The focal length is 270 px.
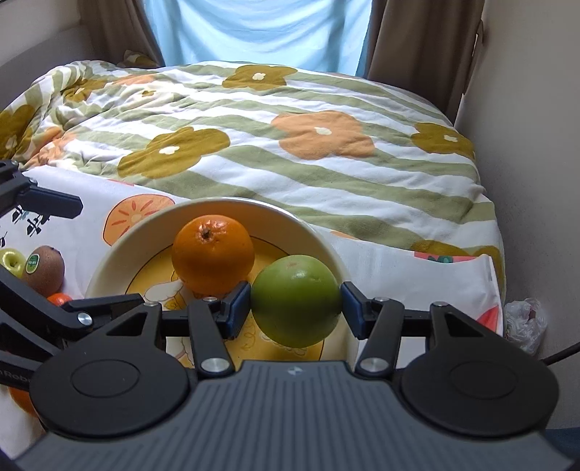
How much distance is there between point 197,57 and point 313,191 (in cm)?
130.8

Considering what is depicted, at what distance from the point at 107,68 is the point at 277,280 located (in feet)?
5.345

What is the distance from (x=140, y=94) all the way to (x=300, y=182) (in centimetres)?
79.6

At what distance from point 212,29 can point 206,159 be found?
1124mm

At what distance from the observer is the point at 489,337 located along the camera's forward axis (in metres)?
0.059

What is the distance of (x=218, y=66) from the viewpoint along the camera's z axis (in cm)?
101.1

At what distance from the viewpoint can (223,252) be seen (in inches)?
6.80

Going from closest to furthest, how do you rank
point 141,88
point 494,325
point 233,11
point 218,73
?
1. point 494,325
2. point 141,88
3. point 218,73
4. point 233,11

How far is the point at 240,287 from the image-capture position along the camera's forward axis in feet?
0.416

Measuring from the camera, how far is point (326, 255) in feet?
0.643

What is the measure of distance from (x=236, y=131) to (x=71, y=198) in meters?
0.578

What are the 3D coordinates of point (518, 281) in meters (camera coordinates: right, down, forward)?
(0.639, 0.164, 0.556)

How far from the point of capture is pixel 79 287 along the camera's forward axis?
191mm

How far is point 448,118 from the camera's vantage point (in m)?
1.059

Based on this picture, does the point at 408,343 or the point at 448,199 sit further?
the point at 448,199

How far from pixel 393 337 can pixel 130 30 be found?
1.883 meters

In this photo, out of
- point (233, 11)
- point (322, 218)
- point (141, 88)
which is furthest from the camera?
point (233, 11)

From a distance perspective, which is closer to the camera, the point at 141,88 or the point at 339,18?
the point at 141,88

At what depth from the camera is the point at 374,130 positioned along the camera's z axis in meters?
0.735

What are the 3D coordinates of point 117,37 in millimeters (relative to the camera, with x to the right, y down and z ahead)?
(-1099, -1170, 1111)

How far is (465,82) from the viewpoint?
912 mm

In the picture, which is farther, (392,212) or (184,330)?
(392,212)

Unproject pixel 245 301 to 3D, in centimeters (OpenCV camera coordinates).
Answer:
(-2.2, 3.6, 12.2)
